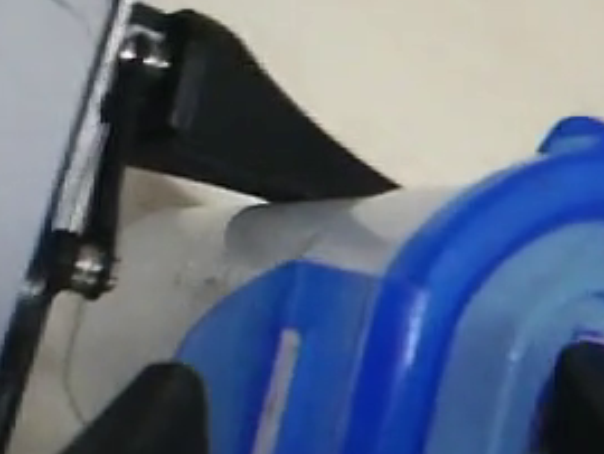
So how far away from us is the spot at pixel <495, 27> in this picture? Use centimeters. 34.7 centimeters
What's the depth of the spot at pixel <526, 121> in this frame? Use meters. 0.342 meters
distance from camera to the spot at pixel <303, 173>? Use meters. 0.177 meters
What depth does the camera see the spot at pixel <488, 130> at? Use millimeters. 338 millimeters
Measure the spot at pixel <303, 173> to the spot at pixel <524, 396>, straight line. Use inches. 2.8 inches
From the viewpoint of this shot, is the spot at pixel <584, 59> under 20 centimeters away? No
